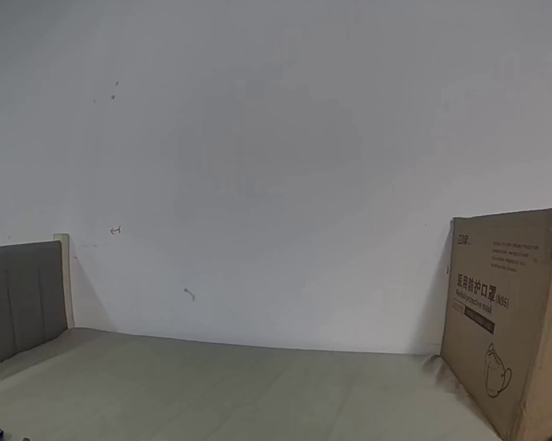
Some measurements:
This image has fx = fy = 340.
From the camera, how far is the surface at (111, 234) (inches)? Estimated at 50.6 inches.
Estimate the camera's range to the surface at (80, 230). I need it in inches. Close to 51.7 inches.
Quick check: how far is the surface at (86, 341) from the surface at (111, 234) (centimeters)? About 42.1 centimeters apart.
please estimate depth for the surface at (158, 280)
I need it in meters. The depth is 1.239 meters.
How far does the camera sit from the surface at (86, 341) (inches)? Around 43.0 inches.
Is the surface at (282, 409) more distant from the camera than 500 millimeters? Yes.
